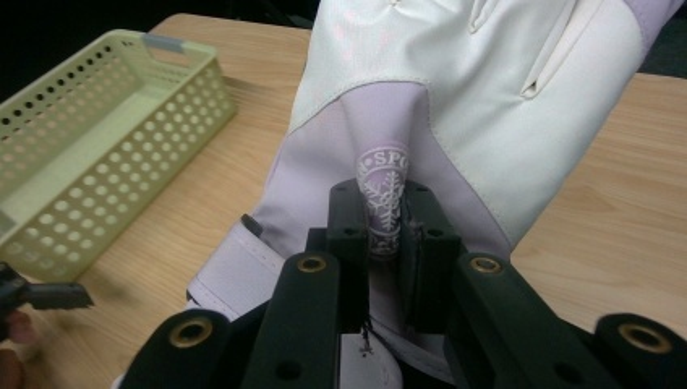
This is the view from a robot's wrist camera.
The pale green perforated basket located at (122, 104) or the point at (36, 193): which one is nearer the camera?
the point at (36, 193)
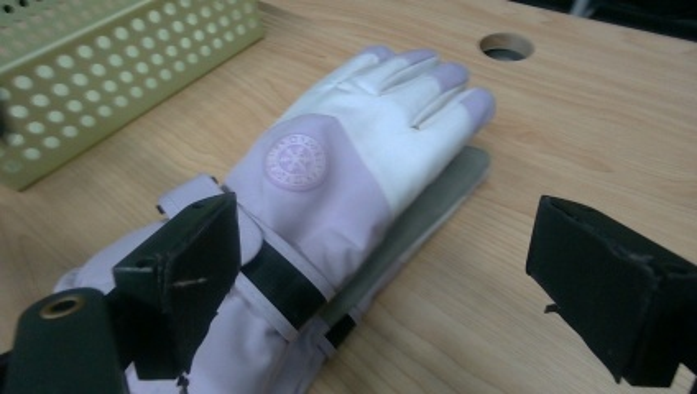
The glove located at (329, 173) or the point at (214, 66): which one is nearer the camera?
the glove located at (329, 173)
